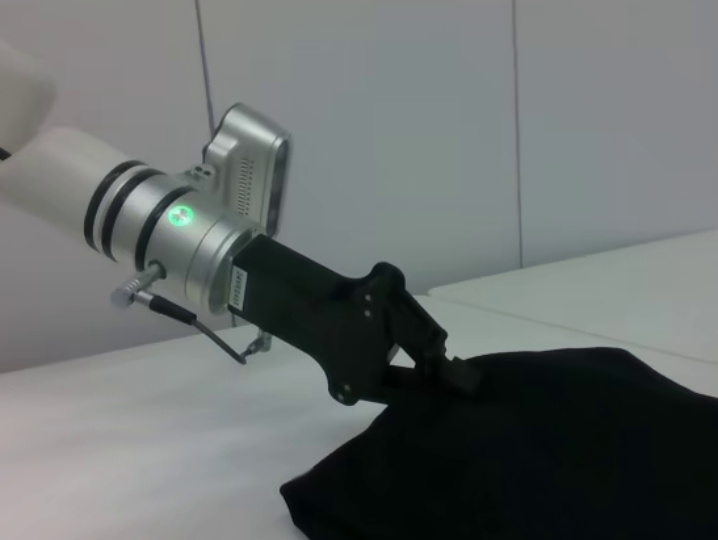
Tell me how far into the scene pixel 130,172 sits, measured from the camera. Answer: 45.2 cm
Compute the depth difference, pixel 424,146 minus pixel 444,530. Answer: 59.2 cm
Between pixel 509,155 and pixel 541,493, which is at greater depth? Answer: pixel 509,155
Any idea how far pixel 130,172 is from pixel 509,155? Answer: 65.0 cm
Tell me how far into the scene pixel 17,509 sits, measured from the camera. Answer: 44.7 cm
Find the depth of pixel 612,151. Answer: 107.8 cm
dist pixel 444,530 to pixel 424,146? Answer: 65.1 cm
